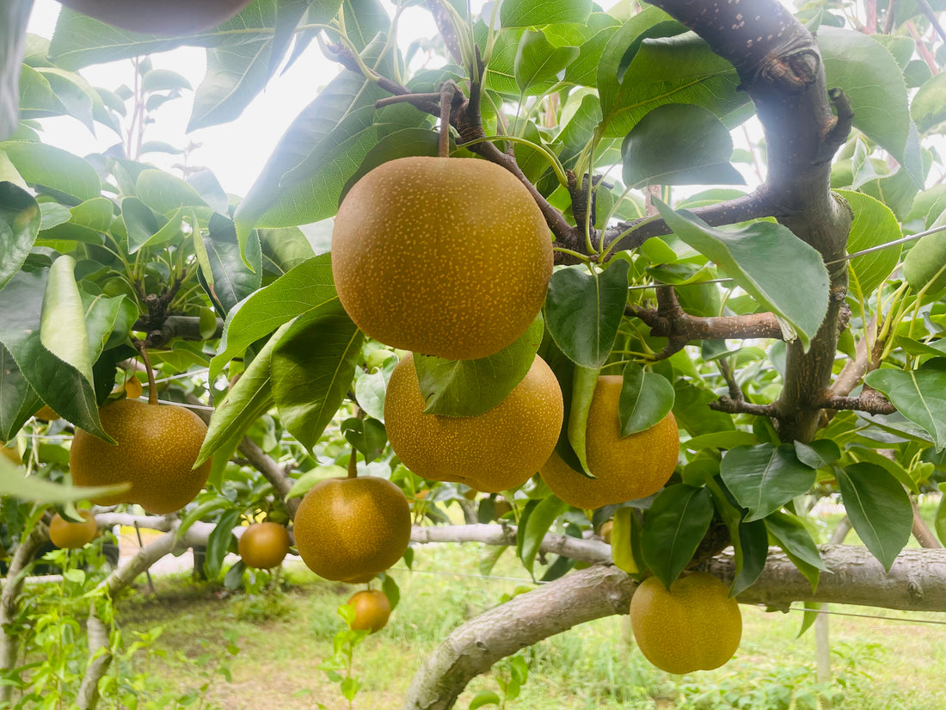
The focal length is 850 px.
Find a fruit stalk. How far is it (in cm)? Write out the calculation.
Location: (148, 370)
Edges: (136, 338), (155, 404)
Apparent size = sqrt((155 - 136)^2 + (404 - 338)^2) = 69 px
Real size ≈ 5.2 cm
Depth = focal length * real size / apparent size = 850 * 5.2 / 69 = 64.1 cm
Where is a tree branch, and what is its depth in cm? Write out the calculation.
Location: (173, 330)
Edges: (132, 330), (223, 329)
Apparent size = sqrt((223 - 132)^2 + (330 - 329)^2) = 91 px
Real size ≈ 7.3 cm
Depth = focal length * real size / apparent size = 850 * 7.3 / 91 = 68.2 cm
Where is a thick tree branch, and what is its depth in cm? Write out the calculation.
Location: (697, 325)
Edges: (625, 311), (781, 331)
Apparent size = sqrt((781 - 625)^2 + (331 - 311)^2) = 157 px
Real size ≈ 10.3 cm
Depth = focal length * real size / apparent size = 850 * 10.3 / 157 = 55.8 cm
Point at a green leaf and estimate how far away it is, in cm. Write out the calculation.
Location: (315, 157)
Edges: (242, 242), (381, 43)
Apparent size = sqrt((381 - 242)^2 + (242 - 43)^2) = 243 px
Real size ≈ 11.3 cm
Depth = focal length * real size / apparent size = 850 * 11.3 / 243 = 39.5 cm
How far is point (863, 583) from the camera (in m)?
0.786
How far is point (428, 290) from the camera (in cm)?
33.6
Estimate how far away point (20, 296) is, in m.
0.485
